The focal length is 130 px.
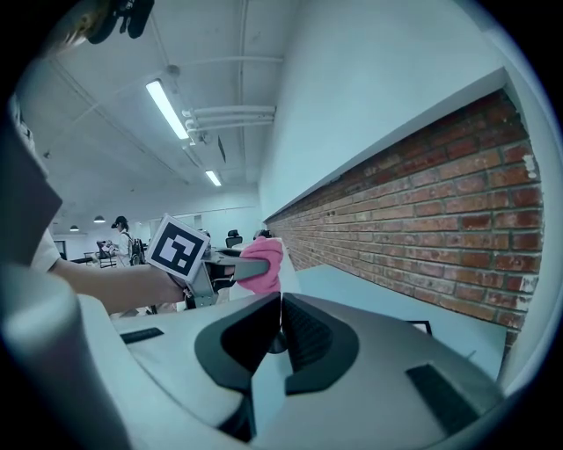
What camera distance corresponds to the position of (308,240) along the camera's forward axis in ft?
4.77

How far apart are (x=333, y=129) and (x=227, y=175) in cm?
432.0

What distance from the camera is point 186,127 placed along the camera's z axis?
4.560 feet

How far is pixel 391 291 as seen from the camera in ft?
1.63

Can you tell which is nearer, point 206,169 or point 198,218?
point 206,169

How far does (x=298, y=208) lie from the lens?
5.296 feet

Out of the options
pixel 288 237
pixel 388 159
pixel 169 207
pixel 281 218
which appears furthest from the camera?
pixel 169 207

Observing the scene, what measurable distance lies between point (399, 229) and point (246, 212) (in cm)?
477.5

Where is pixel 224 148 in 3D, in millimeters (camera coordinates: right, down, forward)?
(-1355, -1798, 2775)

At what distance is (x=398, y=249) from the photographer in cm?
47.7

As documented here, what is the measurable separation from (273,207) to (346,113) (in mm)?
2095

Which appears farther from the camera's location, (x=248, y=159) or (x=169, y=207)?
(x=169, y=207)

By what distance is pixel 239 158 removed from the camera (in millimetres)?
3365

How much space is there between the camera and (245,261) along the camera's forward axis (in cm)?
20.1

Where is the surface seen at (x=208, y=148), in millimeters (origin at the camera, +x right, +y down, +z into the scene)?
(-1338, -1388, 2070)

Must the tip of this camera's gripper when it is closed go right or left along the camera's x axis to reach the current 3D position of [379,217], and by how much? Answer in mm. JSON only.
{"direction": "right", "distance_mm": 499}

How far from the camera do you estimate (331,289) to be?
2.249 ft

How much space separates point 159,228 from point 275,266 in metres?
0.19

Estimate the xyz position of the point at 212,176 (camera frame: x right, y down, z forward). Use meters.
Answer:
(-1.881, -1.303, 3.254)

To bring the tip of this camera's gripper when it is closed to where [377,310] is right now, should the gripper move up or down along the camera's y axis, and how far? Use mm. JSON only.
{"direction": "down", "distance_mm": 310}

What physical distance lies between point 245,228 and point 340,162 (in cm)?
453.8

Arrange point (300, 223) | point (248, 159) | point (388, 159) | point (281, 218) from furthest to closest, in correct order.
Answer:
point (248, 159)
point (281, 218)
point (300, 223)
point (388, 159)

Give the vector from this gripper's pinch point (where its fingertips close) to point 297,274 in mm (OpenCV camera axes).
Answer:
(139, 355, 902)

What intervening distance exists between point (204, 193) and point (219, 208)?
0.85 m

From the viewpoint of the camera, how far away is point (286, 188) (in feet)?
5.10

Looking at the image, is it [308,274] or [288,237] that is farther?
[288,237]

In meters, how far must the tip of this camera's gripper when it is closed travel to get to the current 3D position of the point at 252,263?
0.11
